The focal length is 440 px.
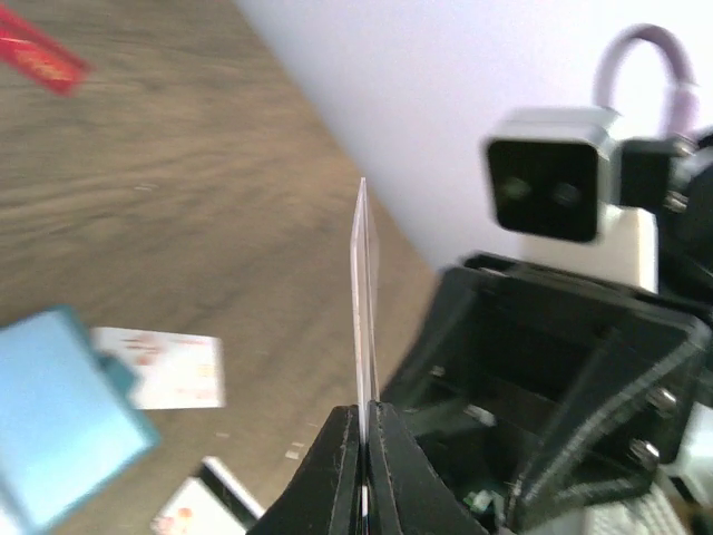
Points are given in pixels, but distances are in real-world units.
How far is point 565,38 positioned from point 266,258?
0.447 meters

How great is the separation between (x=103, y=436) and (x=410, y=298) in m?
0.409

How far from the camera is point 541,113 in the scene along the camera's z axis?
0.154 m

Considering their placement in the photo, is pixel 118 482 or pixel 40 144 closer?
pixel 118 482

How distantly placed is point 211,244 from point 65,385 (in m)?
0.169

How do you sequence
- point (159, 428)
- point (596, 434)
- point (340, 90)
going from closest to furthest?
point (596, 434) < point (159, 428) < point (340, 90)

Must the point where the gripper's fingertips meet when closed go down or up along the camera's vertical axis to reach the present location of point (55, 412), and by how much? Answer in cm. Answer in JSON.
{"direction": "down", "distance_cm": 4.1}

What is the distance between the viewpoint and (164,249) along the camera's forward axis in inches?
13.60

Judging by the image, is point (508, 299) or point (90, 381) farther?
point (90, 381)

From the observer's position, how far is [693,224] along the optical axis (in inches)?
7.45

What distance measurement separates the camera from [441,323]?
0.164 metres

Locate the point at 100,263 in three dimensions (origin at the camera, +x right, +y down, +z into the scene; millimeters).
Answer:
(-182, -5, 302)

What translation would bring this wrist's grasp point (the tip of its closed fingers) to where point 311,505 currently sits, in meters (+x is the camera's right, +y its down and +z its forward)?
(-0.007, -0.005, -0.039)

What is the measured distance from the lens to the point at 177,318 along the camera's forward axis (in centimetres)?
32.6

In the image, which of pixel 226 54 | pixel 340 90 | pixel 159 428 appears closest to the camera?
pixel 159 428

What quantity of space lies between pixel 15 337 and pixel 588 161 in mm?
286

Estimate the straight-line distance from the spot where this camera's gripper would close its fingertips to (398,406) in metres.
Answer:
0.051

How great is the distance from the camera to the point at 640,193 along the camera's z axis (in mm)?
143

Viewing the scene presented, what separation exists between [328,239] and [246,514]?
30.0cm

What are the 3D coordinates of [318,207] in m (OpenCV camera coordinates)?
(-0.052, -0.077, 0.528)

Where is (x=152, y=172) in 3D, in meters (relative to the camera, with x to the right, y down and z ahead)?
(-0.179, -0.085, 0.371)

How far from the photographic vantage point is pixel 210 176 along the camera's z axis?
41.8 cm

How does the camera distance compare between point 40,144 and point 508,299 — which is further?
point 40,144

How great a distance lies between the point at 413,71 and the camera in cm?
60.9

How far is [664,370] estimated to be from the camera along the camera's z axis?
12.7cm

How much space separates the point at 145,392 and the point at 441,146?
509 mm

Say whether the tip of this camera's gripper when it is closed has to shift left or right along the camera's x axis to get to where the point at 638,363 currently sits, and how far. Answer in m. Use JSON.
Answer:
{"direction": "right", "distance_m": 0.082}
